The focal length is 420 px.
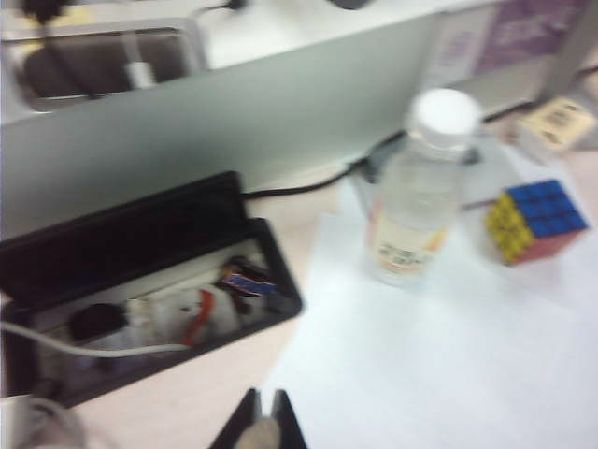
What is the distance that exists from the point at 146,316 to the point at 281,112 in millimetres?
226

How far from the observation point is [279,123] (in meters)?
0.40

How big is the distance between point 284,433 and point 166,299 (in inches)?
13.73

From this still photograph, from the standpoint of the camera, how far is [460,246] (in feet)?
1.43

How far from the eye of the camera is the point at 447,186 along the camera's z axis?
0.30 meters

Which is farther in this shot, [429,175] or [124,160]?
[124,160]

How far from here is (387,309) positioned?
1.314ft

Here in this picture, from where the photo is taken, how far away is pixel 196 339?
38.4 cm

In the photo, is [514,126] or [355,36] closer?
[355,36]

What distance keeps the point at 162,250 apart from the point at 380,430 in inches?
9.90

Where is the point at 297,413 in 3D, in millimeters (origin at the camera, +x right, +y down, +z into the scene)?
(-8, 157, 355)

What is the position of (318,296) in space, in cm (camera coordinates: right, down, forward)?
(1.1, 6.8, 40.6)

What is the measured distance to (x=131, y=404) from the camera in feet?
1.17

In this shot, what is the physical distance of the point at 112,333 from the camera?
38.5cm

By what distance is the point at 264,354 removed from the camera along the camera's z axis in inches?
14.89

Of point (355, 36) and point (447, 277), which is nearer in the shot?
point (355, 36)

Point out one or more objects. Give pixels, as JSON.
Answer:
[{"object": "clear water bottle", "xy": [417, 192]}, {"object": "open black cable box", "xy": [140, 282]}]

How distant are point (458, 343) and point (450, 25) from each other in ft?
0.92
